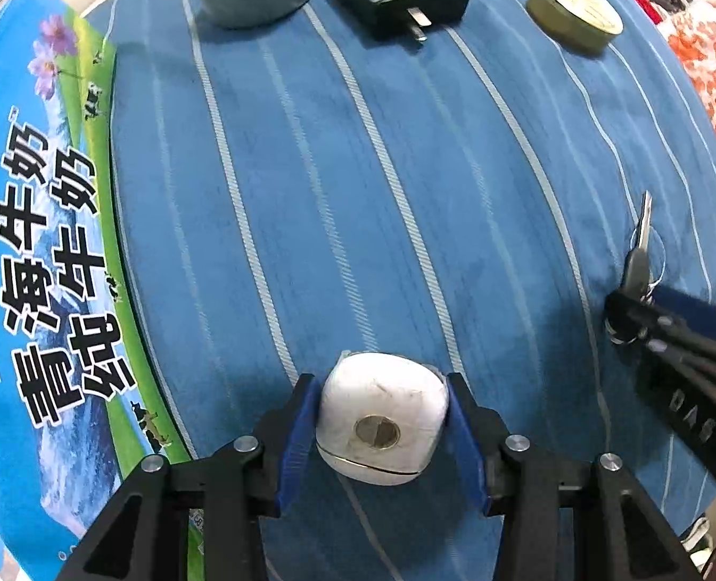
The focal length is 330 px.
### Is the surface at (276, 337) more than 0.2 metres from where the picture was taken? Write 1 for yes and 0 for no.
0

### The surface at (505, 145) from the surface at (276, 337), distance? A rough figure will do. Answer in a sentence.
A straight line from the surface at (505, 145) to the surface at (276, 337) would be 0.13 metres long.

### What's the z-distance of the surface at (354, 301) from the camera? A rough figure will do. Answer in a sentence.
The camera is separated from the surface at (354, 301) by 0.12 metres.

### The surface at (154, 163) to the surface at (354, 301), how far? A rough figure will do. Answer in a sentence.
Taking depth into account, the surface at (154, 163) and the surface at (354, 301) are 0.12 metres apart.

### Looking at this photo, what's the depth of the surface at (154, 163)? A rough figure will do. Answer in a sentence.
The distance from the camera to the surface at (154, 163) comes out to 0.13 metres.

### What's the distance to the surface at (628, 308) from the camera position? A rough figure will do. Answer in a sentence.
Looking through the camera, the surface at (628, 308) is about 0.11 metres away.

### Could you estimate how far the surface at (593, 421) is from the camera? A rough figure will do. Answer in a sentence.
The surface at (593, 421) appears at a camera distance of 0.12 metres.

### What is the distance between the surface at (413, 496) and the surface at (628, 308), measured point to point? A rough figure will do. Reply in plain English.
Straight-line distance, the surface at (413, 496) to the surface at (628, 308): 0.13 metres.

